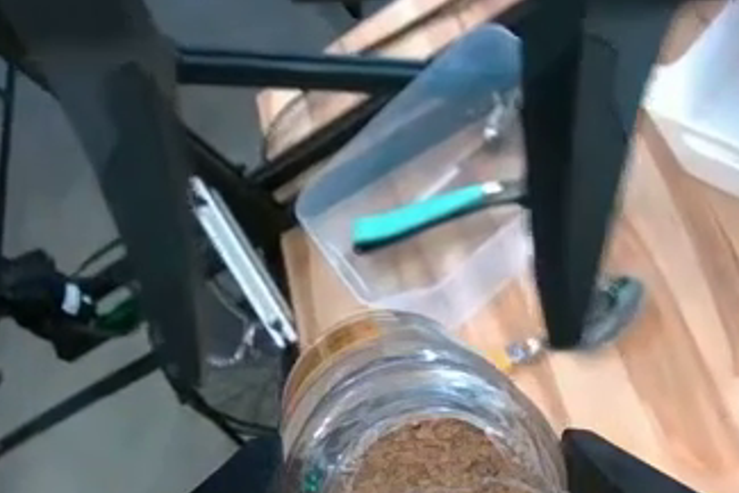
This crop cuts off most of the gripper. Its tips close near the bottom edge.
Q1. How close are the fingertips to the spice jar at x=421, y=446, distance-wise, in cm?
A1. The spice jar at x=421, y=446 is 1.9 centimetres away.

